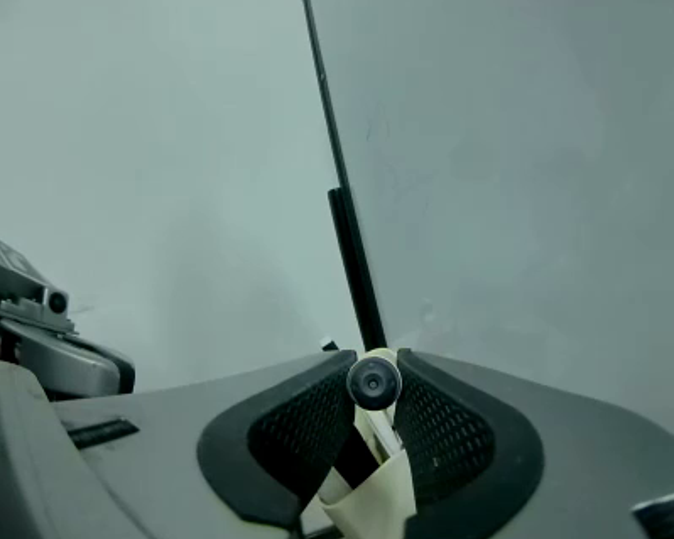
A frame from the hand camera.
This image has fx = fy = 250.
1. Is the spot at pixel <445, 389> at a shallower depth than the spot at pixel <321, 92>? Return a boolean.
true
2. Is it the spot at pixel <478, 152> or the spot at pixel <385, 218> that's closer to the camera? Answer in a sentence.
Of the spot at pixel <478, 152> and the spot at pixel <385, 218>, nearest the camera position is the spot at pixel <478, 152>.
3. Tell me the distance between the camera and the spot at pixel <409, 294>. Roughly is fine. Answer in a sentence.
The distance between the lens and the spot at pixel <409, 294> is 18 centimetres.
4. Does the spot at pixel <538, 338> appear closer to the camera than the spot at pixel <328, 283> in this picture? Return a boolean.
true
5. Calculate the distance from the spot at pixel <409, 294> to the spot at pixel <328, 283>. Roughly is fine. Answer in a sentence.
The direct distance between the spot at pixel <409, 294> and the spot at pixel <328, 283> works out to 12 centimetres.
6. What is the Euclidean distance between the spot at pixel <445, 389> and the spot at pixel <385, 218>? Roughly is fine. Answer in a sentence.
Between the spot at pixel <445, 389> and the spot at pixel <385, 218>, the distance is 13 centimetres.
